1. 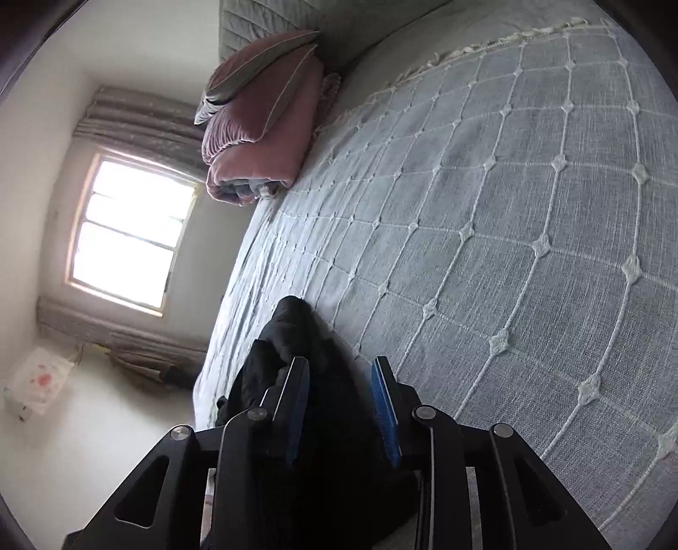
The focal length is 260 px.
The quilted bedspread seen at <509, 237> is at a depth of 0.157 meters.
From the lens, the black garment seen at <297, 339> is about 0.302 meters away.
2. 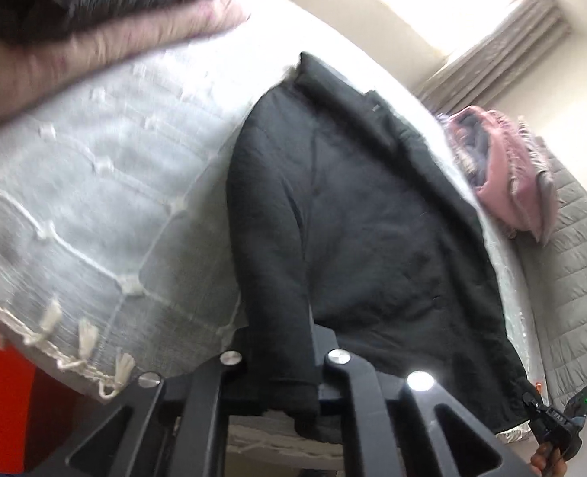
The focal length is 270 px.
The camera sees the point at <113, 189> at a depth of 0.165 meters.
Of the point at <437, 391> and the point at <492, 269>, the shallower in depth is the point at <437, 391>.
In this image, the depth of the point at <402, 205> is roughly 0.383 meters.
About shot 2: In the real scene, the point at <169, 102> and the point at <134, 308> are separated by 0.219 meters, point to point.
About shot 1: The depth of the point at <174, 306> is 2.165 meters.
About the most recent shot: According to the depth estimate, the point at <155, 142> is 0.208 meters from the camera.
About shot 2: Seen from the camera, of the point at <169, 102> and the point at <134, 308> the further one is the point at <169, 102>.
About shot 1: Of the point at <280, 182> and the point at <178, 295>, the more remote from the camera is the point at <178, 295>.
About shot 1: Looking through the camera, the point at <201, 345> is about 2.295 meters away.
